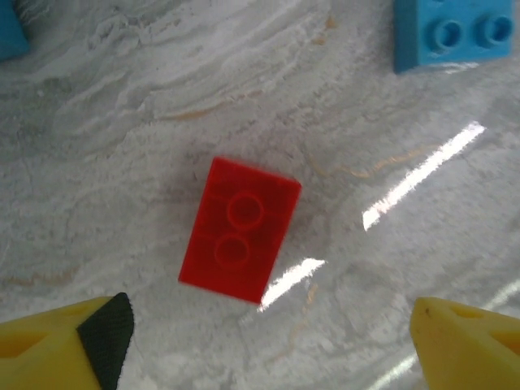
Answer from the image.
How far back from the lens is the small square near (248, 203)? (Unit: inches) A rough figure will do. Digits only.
4
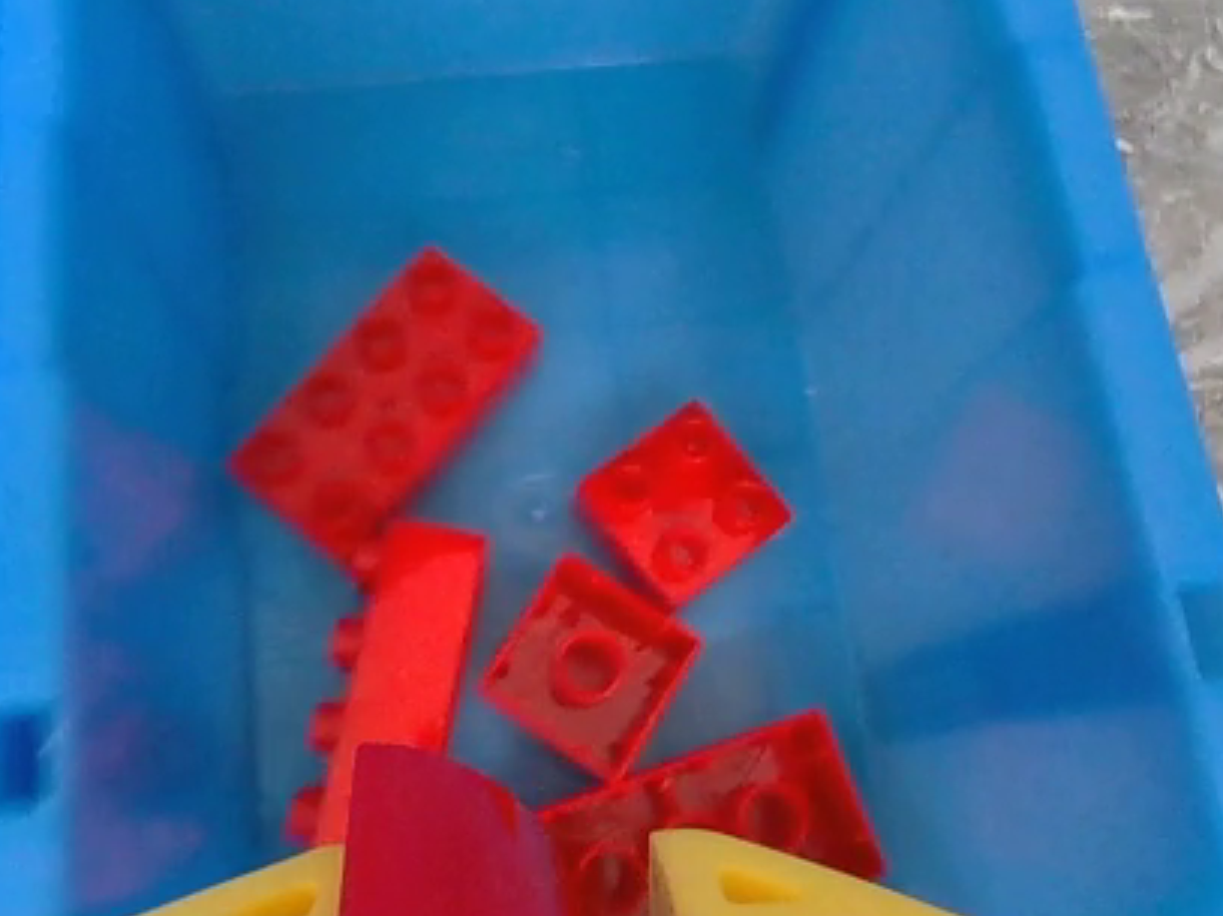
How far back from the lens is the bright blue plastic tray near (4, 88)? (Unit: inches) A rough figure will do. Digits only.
6
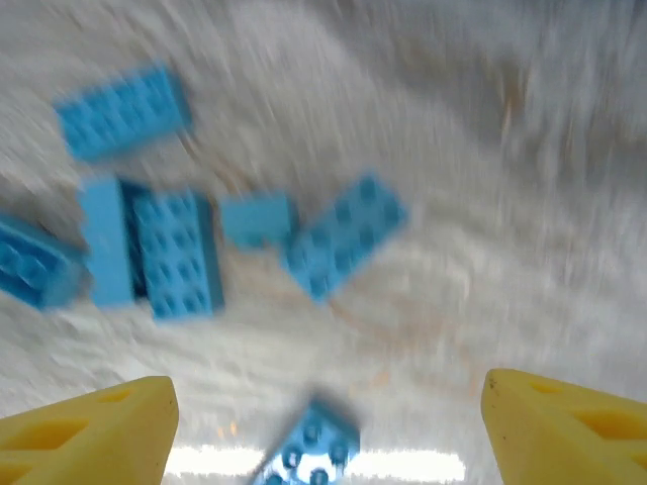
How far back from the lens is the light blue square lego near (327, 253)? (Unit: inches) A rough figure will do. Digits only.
8
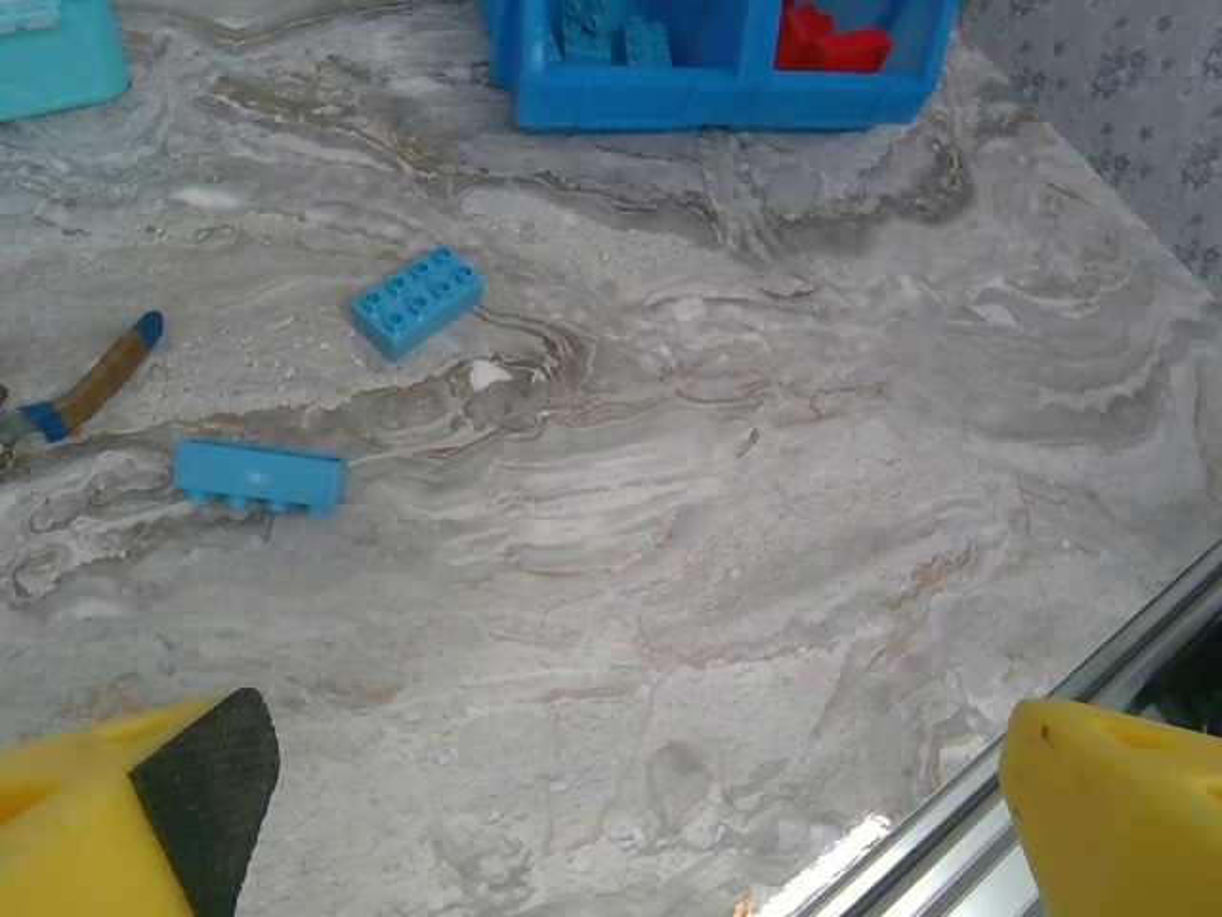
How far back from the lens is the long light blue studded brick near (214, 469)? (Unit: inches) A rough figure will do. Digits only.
12
